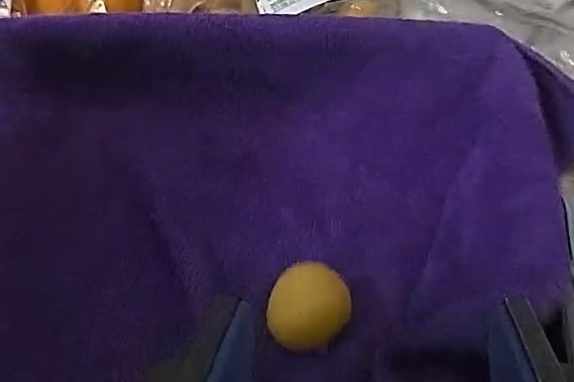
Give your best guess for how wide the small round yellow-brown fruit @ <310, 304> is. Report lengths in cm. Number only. 2.3
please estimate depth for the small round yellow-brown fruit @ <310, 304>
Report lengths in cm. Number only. 17.3
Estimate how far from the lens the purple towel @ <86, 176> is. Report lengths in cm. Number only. 22.0
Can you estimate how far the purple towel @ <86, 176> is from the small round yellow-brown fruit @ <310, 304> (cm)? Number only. 10.9
